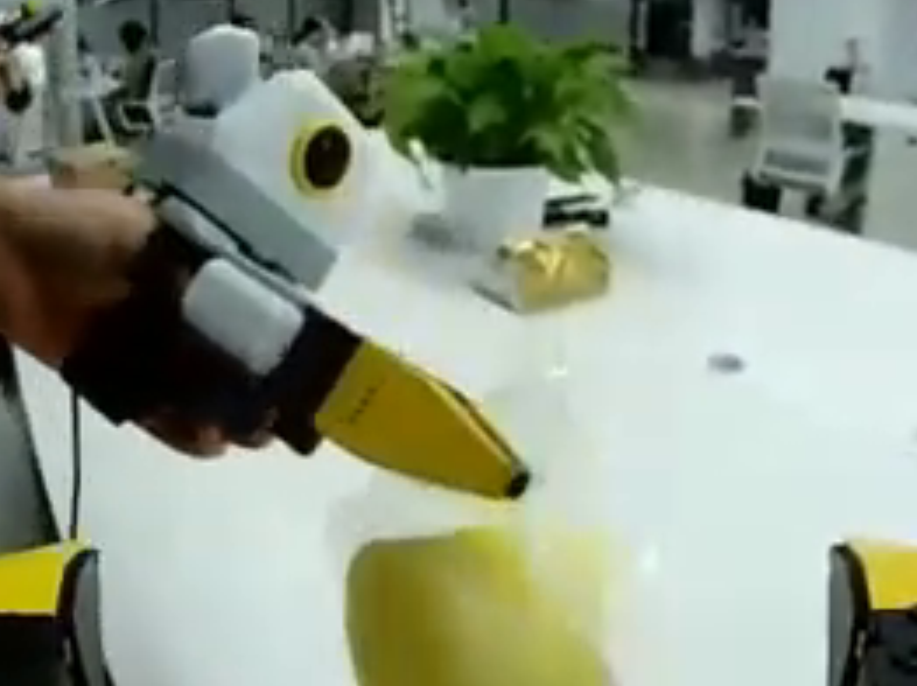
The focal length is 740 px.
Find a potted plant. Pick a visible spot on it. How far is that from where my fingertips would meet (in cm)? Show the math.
Where the fingertips would meet: pixel (523, 537), depth ≈ 12.8 cm
Potted plant: pixel (505, 106), depth ≈ 94.2 cm
Forward = object depth - fingertip depth = 94.2 - 12.8 = 81.4 cm
Right of the fingertips ≈ 4.5 cm
Down from the fingertips ≈ -22.1 cm
Total distance = √(forward² + right² + down²) = √(81.4² + 4.5² + (-22.1)²) = 84.5 cm
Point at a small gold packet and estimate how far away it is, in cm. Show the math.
Position in the image: (544, 271)
Edge pixels: (488, 271), (607, 271)
Size in the image = 607 - 488 = 119 px
Physical size ≈ 14.3 cm
Depth = focal length · physical size / size in the image = 740 · 14.3 / 119 = 88.9 cm
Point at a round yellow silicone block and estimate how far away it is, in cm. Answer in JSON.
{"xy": [474, 628], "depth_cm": 15.5}
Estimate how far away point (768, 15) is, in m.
5.166
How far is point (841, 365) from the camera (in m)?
0.669
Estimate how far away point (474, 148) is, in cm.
96.8
